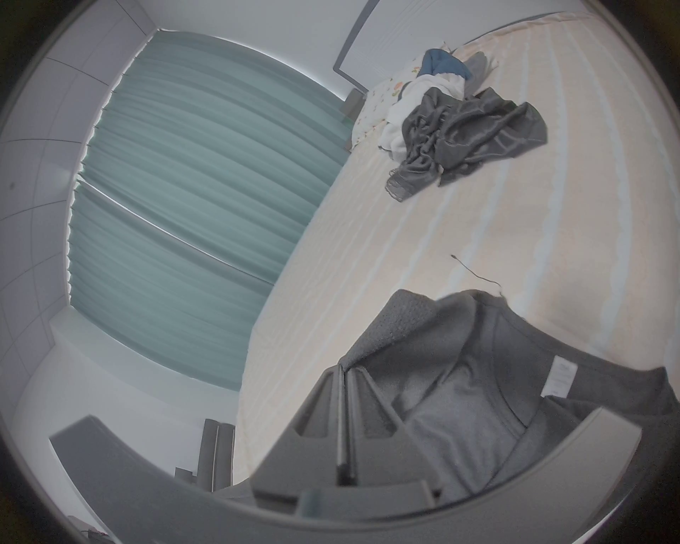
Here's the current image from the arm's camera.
Operator: Which object has the greater depth, point x=380, y=125 or point x=306, y=301?
Robot: point x=380, y=125
Operator: Guess how far point x=196, y=361 is from the lens. (Unit: cm) Digits only.
Robot: 165.9
Operator: 8 cm — is point x=434, y=431 closer than that to the camera?
Robot: No
